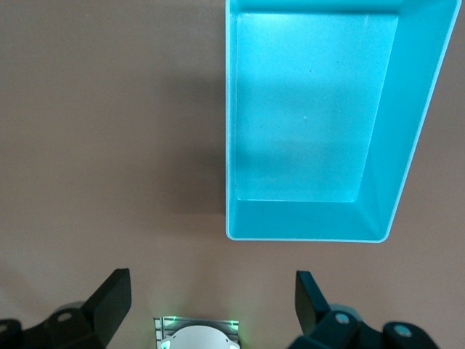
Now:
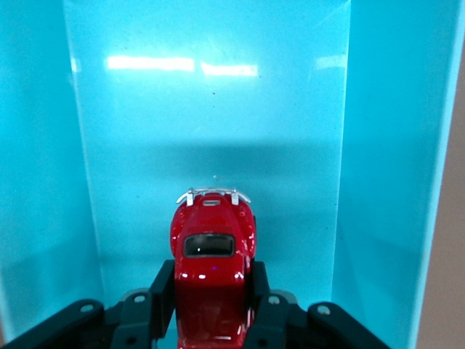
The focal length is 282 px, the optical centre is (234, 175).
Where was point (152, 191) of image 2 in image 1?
[271, 123]
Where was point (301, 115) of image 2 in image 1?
[364, 84]
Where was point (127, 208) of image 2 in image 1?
[256, 131]
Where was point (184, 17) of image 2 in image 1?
[307, 22]
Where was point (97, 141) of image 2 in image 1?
[246, 92]
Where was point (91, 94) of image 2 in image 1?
[247, 65]
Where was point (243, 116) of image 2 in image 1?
[330, 83]
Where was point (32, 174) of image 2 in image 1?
[231, 110]
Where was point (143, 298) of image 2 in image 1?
on the gripper
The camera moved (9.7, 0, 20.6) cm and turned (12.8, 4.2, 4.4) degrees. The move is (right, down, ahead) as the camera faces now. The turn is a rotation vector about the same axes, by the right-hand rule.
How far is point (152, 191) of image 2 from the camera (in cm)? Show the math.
In image 1: (271, 123)
Lens distortion: small
Without the rotation = (271, 123) rotated by (-12.8, -4.2, -4.4) degrees = (248, 185)
Shift in x = 248 − 152 = 96 px
Pixels from centre = 248 − 234 = 14 px
Depth = (focal length × move right − pixels from centre × move ahead) ÷ shift = (282 × 9.7 − 14 × 20.6) ÷ 96 = (2735.4 − 288.4) ÷ 96 = 2447 ÷ 96 = 25.5 cm
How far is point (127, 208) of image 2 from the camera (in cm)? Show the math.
In image 1: (256, 131)
Lens distortion: small
Without the rotation = (256, 131) rotated by (-12.8, -4.2, -4.4) degrees = (234, 194)
Shift in x = 234 − 127 = 107 px
Pixels from centre = 234 − 234 = 0 px
Depth = (focal length × move right − pixels from centre × move ahead) ÷ shift = (282 × 9.7 − 0 × 20.6) ÷ 107 = (2735.4 − 0) ÷ 107 = 2735.4 ÷ 107 = 25.6 cm
